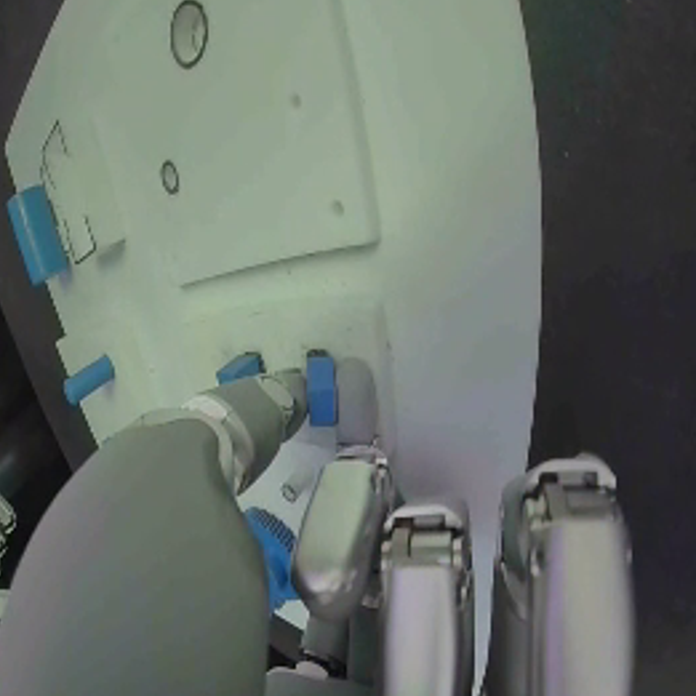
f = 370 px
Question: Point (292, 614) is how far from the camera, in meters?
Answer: 0.233

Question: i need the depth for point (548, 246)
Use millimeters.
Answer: 108

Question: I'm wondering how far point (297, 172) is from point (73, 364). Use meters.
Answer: 0.314

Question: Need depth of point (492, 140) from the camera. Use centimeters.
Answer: 10.4

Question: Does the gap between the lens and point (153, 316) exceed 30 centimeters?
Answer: No

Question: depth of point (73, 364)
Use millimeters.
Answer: 303

